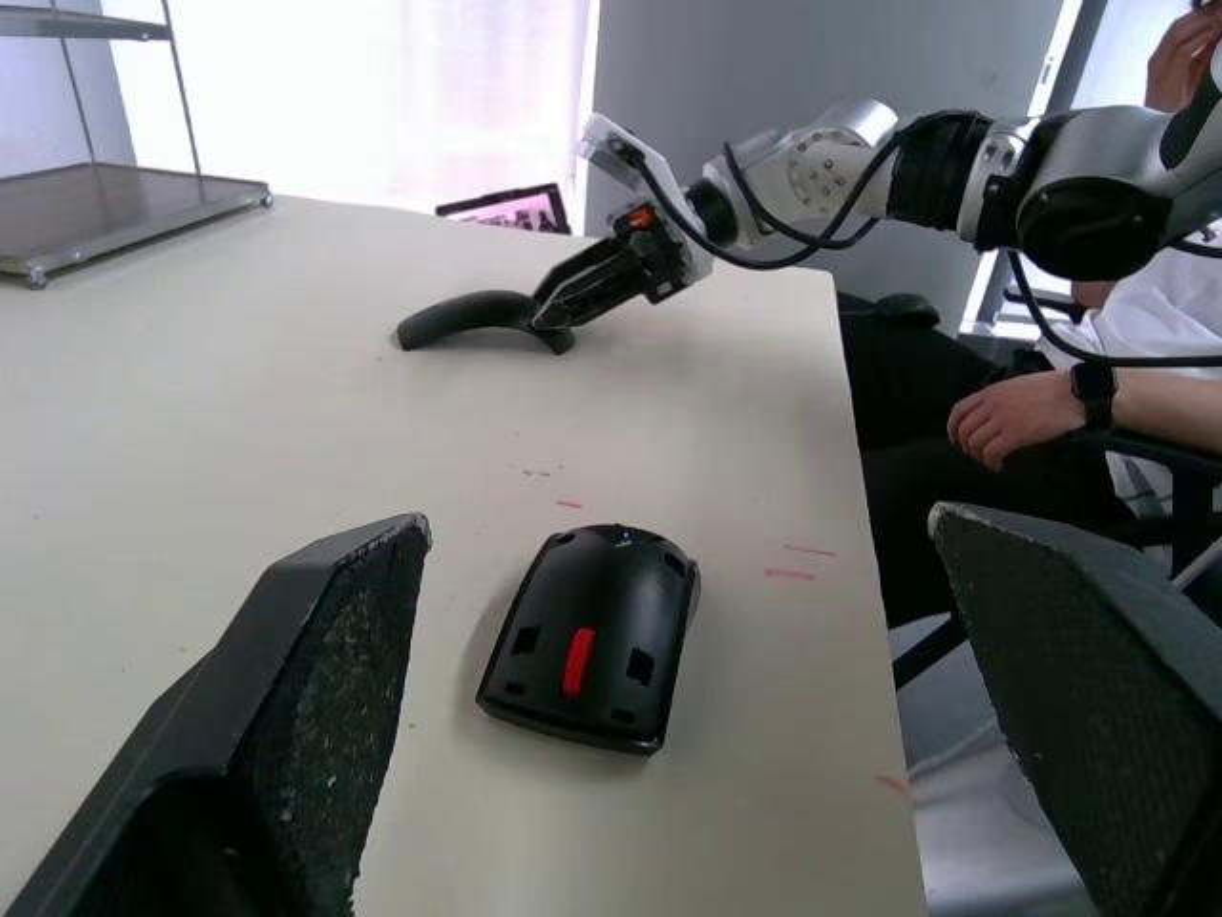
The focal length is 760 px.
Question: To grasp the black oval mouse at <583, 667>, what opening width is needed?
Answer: roughly 5.5 cm

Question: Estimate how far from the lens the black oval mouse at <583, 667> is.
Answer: 21.9 cm or so.

